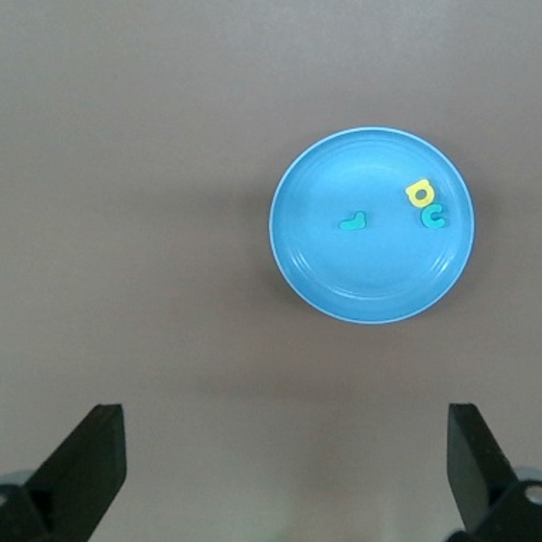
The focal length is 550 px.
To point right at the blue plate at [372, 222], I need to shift 2.3 in to the right and 0.6 in up.
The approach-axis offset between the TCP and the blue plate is 15.2 in.
